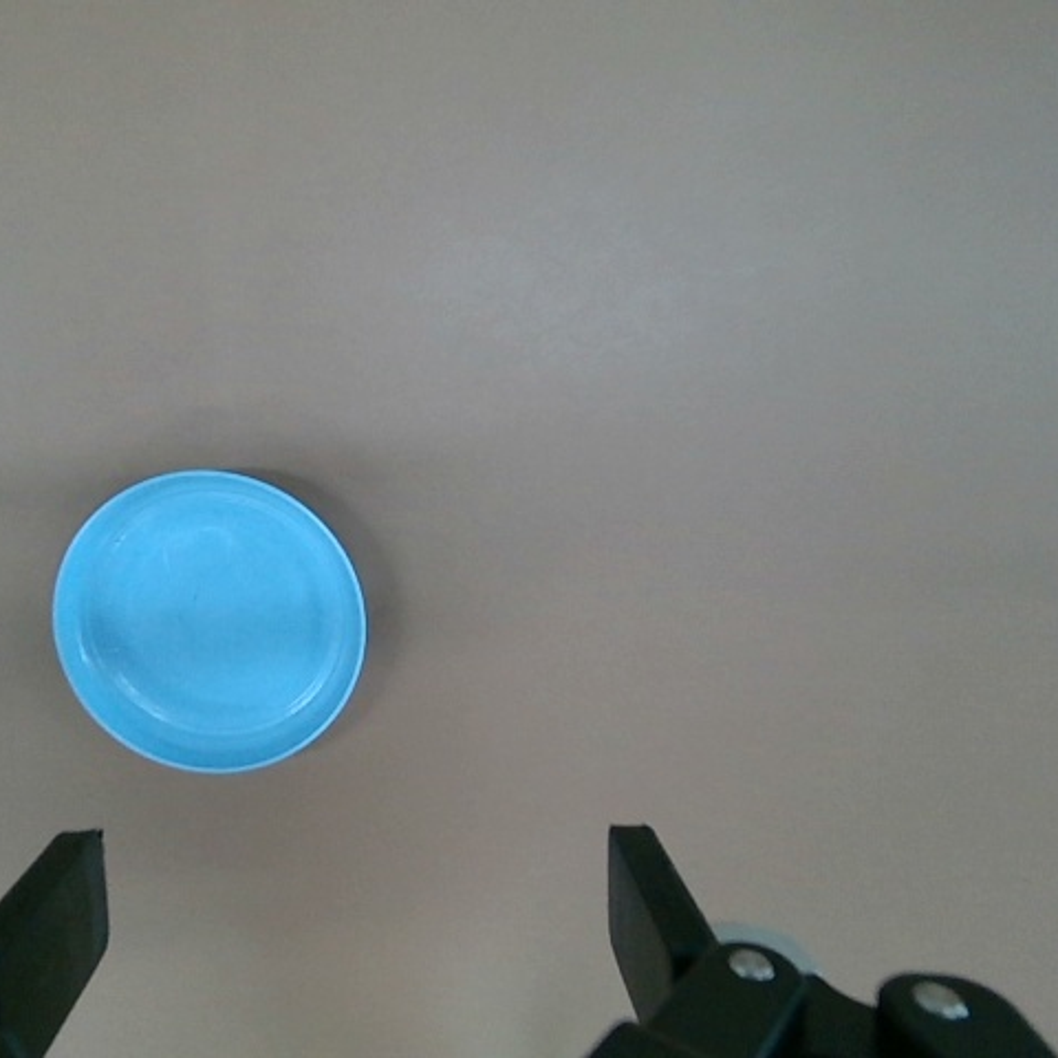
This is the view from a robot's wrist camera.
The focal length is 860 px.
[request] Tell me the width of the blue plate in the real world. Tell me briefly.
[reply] Width-wise, the blue plate comes in at 0.196 m.
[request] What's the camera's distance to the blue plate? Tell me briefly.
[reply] The camera sees the blue plate at a depth of 0.553 m.
